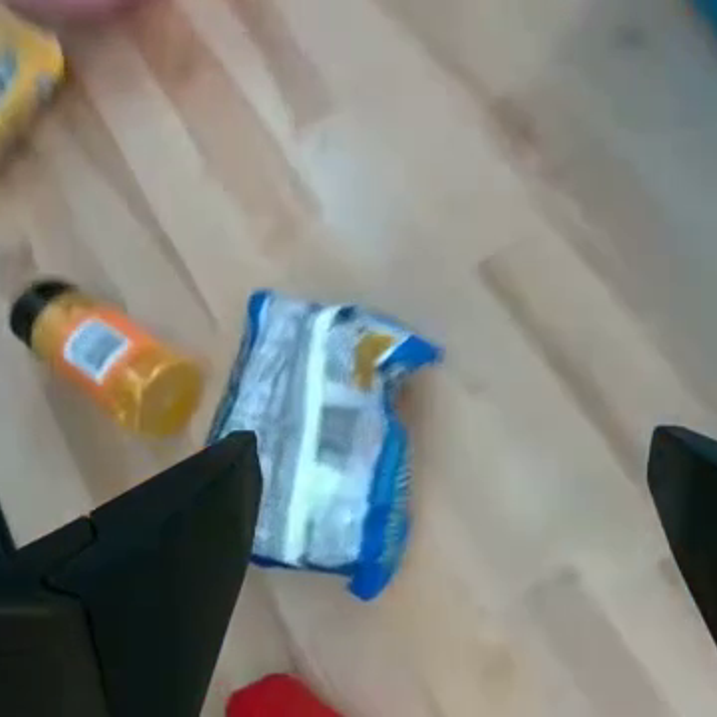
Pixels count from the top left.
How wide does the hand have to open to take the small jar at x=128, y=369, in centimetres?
4.2cm
